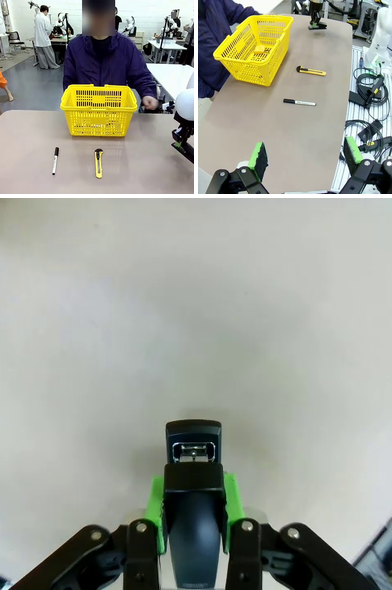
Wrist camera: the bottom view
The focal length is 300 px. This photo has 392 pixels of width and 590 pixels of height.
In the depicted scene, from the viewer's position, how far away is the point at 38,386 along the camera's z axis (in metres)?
0.21

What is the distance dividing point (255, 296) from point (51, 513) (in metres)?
0.26

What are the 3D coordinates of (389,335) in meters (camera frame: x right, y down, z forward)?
(0.142, -0.044, 0.185)

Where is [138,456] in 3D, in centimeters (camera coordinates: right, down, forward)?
(-4.3, 4.8, 22.2)

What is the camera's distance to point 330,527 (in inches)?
9.20

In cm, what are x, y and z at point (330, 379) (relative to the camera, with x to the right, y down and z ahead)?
(9.6, -1.1, 19.8)

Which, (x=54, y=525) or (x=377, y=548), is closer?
(x=54, y=525)

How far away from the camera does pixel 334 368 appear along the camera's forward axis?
0.20 meters

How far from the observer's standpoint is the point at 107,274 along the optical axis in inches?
7.29

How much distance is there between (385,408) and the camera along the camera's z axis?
201 millimetres

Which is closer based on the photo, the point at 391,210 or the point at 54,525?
the point at 391,210

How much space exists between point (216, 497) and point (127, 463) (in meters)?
0.12

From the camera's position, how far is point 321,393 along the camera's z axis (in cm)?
20.1

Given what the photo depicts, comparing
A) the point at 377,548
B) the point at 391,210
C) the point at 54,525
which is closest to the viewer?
the point at 391,210

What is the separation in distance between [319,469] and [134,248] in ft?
0.69

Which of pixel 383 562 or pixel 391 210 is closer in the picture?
pixel 391 210

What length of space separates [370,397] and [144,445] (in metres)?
0.18

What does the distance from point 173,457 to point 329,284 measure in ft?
0.49

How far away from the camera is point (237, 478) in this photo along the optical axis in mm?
223

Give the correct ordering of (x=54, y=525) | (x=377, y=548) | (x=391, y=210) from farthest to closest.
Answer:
(x=377, y=548) > (x=54, y=525) > (x=391, y=210)

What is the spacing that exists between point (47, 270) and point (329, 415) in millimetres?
232

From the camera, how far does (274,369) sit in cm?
19.8

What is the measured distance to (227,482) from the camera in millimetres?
135
